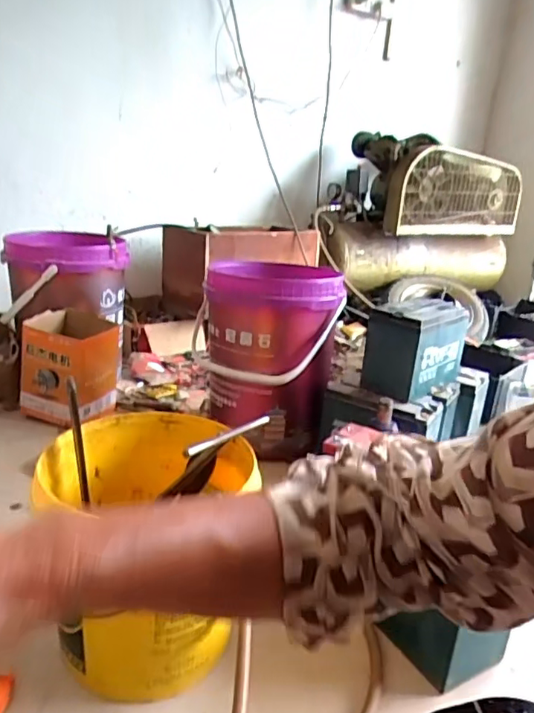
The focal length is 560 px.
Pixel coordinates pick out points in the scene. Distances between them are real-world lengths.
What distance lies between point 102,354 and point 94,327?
14.0 cm

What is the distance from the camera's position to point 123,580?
0.241 m

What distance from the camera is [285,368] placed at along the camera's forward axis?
1.123m

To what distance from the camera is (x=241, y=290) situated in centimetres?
109.0

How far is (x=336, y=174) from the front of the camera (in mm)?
2310

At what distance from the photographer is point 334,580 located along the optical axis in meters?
0.302

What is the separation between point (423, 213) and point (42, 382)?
1.411 meters

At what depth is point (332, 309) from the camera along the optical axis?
113.1 cm

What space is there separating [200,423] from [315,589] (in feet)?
1.701

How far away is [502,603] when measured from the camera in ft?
0.939

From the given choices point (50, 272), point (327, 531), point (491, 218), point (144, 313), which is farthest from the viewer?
point (491, 218)

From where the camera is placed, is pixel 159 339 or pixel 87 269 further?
pixel 159 339

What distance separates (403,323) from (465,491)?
2.879 ft

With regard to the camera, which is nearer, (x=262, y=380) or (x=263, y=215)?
(x=262, y=380)

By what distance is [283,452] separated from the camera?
1.188 m

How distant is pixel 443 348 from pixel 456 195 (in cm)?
110.4

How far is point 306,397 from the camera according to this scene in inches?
46.55

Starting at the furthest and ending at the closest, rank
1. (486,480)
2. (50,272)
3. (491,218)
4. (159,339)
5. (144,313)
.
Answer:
(491,218) → (144,313) → (159,339) → (50,272) → (486,480)

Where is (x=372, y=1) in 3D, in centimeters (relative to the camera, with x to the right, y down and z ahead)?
(35.5, -119.5, 189.7)

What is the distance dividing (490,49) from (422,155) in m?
0.600

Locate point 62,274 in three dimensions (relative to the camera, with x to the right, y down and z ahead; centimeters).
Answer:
(-48.0, -19.3, 132.3)

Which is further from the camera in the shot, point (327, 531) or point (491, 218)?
point (491, 218)

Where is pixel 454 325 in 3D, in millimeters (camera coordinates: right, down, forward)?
(390, -64, 1168)
